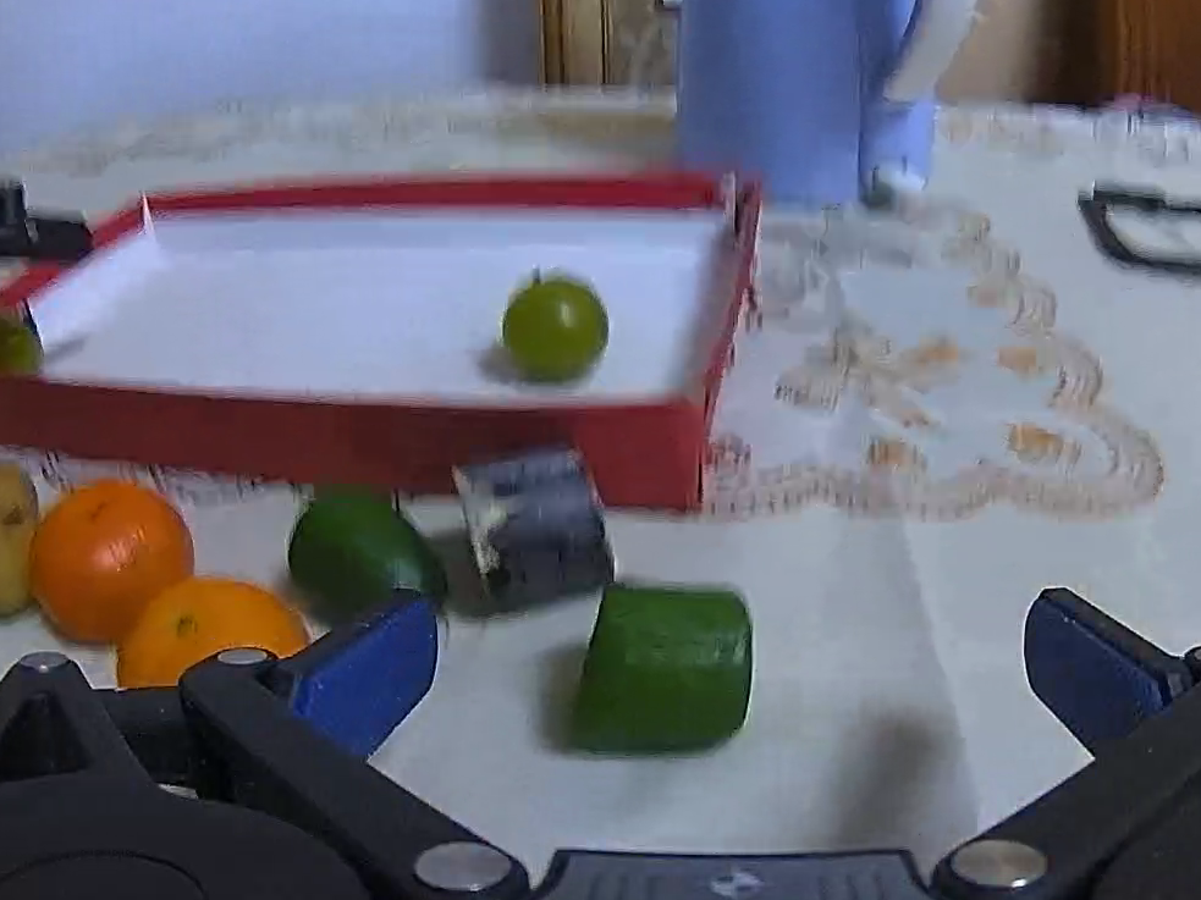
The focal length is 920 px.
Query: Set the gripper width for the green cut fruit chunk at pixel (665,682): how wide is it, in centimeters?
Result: 3.1 cm.
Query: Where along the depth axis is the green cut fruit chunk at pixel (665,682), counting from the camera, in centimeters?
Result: 16.1 cm.
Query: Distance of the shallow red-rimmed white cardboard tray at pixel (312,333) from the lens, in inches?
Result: 13.1 in.
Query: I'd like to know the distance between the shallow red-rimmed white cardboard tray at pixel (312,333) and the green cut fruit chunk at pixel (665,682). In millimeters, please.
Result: 242 mm.
